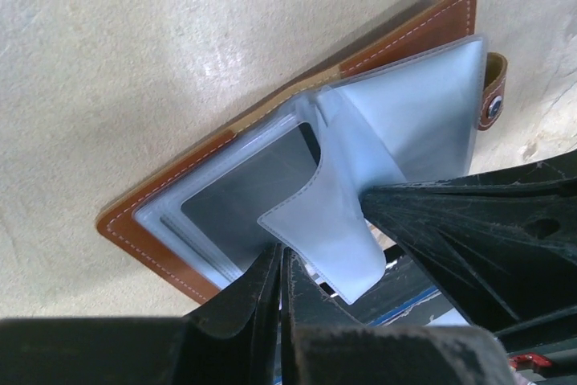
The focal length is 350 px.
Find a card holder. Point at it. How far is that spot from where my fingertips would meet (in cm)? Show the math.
Where the fingertips would meet: pixel (282, 252), depth: about 14.8 cm
Card holder: pixel (223, 204), depth: about 13.3 cm
Ahead = object depth - fingertip depth = 13.3 - 14.8 = -1.5 cm
Right of the fingertips: about -2.2 cm
Down from the fingertips: about -2.1 cm
Total distance = sqrt(ahead^2 + right^2 + down^2) = sqrt((-1.5)^2 + (-2.2)^2 + (-2.1)^2) = 3.4 cm
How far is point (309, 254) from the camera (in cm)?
14.7
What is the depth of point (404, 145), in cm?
15.2
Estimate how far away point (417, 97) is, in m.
0.13
